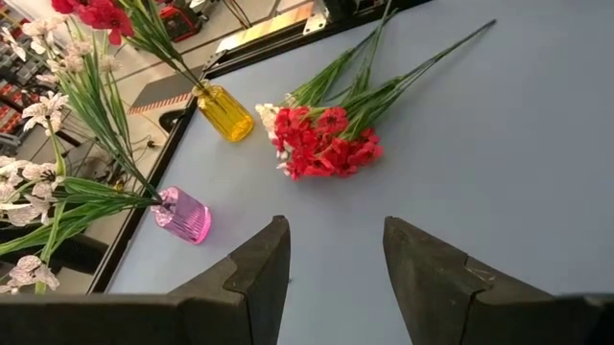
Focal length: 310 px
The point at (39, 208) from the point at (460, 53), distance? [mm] About 505 millimeters.
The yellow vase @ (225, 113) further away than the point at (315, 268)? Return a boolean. true
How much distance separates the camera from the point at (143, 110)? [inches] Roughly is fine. Looks like 131 inches.
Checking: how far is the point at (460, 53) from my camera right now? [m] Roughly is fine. Around 0.42 meters.
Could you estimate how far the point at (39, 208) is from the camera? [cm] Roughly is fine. Depth: 26 centimeters.
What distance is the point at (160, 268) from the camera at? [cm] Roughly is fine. Roughly 48 centimeters from the viewpoint.
